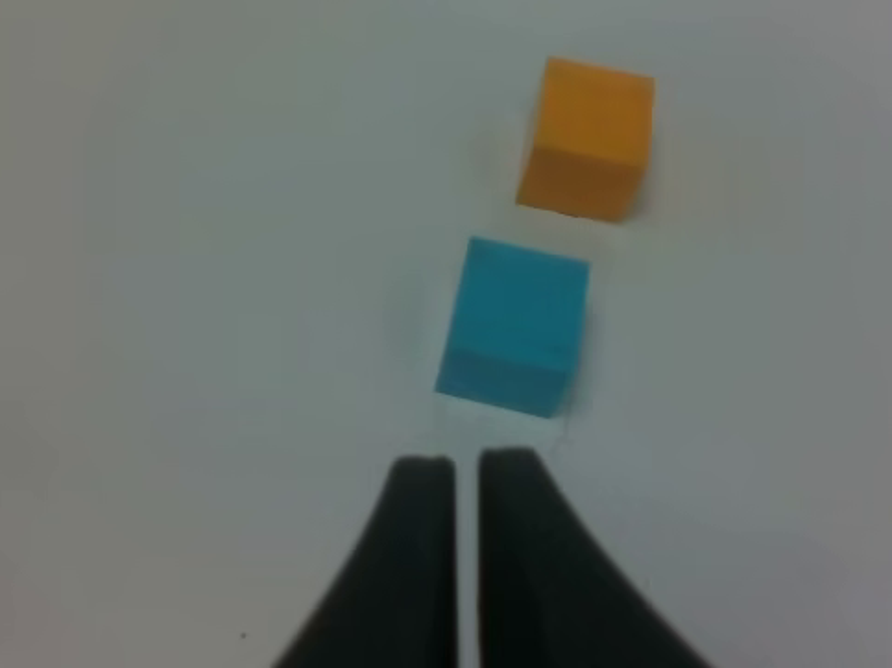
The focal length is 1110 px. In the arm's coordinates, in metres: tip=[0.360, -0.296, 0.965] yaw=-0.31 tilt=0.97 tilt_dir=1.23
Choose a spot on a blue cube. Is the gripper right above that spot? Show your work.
Blue cube: pixel (512, 353)
Going straight down, the gripper lands: below the picture
Gap right in the picture ≈ 0.034 m
Gap up in the picture ≈ 0.116 m
Picture right, in the arm's axes = (cos(yaw), sin(yaw)) = (cos(-0.31), sin(-0.31)) = (0.952, -0.305)
Picture up, in the arm's axes = (-sin(yaw), cos(yaw)) = (0.305, 0.952)
Move = gap right × picture right + gap up × picture up = 0.034 × (0.952, -0.305) + 0.116 × (0.305, 0.952) = (0.068, 0.100) m
Goal = tip + move = (0.360, -0.296) + (0.068, 0.100) = (0.428, -0.196) m
Distance to move = √(0.068² + 0.100²) = 0.121 m
Lined up (within 0.02 m)? 0.121 ≥ 0.02, so no
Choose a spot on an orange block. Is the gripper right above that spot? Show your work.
Orange block: pixel (593, 122)
Going straight down, the gripper lands: below the picture
Gap right in the picture ≈ 0.068 m
Gap up in the picture ≈ 0.203 m
Picture right, in the arm's axes = (cos(yaw), sin(yaw)) = (cos(-0.31), sin(-0.31)) = (0.952, -0.305)
Picture up, in the arm's axes = (-sin(yaw), cos(yaw)) = (0.305, 0.952)
Move = gap right × picture right + gap up × picture up = 0.068 × (0.952, -0.305) + 0.203 × (0.305, 0.952) = (0.127, 0.173) m
Goal = tip + move = (0.360, -0.296) + (0.127, 0.173) = (0.487, -0.123) m
Distance to move = √(0.127² + 0.173²) = 0.215 m
Lined up (within 0.02 m)? 0.215 ≥ 0.02, so no
